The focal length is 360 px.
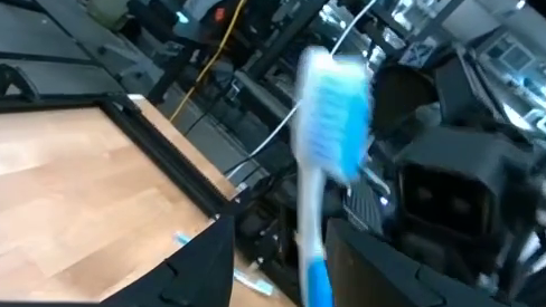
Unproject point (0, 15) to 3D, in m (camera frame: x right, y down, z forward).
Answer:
(-1.879, -0.958, 2.380)

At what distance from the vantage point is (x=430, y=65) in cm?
43.1

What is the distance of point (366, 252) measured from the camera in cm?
8.1

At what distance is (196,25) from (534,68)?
348.6cm

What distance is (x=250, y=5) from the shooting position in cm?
323.0

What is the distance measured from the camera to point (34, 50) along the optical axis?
2.354 metres

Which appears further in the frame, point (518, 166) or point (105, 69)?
point (105, 69)

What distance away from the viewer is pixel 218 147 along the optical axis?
3327 millimetres

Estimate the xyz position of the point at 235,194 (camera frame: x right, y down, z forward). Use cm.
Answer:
(-8.2, 8.9, 77.3)

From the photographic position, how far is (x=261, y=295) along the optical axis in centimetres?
58.7

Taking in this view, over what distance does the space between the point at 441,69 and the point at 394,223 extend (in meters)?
0.254

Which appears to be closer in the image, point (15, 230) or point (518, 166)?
point (518, 166)

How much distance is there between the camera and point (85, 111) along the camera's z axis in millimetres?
628

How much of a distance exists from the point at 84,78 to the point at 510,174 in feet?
9.343

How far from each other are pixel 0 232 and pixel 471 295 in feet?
1.421

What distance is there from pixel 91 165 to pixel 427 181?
0.492 metres

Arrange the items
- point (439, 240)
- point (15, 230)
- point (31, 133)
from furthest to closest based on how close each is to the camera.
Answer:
point (31, 133) > point (15, 230) > point (439, 240)

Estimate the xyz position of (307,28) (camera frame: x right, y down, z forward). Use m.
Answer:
(0.095, -0.358, 1.065)

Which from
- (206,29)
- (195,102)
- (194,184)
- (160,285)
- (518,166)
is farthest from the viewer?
(195,102)

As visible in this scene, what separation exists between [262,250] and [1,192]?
40.2 centimetres

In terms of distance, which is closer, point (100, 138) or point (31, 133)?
point (31, 133)

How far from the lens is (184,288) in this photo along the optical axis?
61mm

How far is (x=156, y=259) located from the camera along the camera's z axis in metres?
0.479
